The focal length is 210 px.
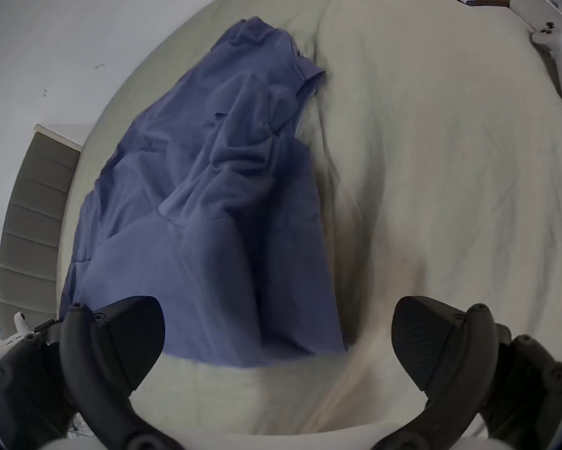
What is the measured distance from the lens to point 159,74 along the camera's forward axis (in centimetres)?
36.9

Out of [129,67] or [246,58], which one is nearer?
[246,58]

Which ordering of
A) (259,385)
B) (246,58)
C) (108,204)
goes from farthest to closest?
(108,204), (246,58), (259,385)

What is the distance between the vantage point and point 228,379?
14.1 cm

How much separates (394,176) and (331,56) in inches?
5.54

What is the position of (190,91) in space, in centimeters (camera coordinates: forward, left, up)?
(20.8, 11.2, 16.2)

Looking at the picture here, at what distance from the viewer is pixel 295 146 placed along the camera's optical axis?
0.151 metres

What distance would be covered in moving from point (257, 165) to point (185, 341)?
0.180 m

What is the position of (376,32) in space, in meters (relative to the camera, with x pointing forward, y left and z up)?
(0.141, -0.103, 0.195)

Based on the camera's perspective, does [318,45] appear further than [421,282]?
Yes

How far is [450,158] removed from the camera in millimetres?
104

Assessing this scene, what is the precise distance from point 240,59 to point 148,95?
32.0 cm

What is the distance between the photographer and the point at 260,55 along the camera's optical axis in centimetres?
17.7

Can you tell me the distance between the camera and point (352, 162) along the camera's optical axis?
0.134m

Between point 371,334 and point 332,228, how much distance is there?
0.070 m

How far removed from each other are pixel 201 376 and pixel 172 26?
3.474 feet

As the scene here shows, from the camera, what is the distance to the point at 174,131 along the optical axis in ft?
0.695

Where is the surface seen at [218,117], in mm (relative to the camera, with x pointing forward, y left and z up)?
(185, 63, 105)

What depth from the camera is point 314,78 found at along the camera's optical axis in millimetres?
156

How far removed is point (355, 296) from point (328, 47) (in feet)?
0.748

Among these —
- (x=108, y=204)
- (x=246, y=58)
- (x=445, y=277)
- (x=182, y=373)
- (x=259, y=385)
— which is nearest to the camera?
(x=445, y=277)

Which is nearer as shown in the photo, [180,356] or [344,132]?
[344,132]

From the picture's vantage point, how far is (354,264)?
0.122 metres
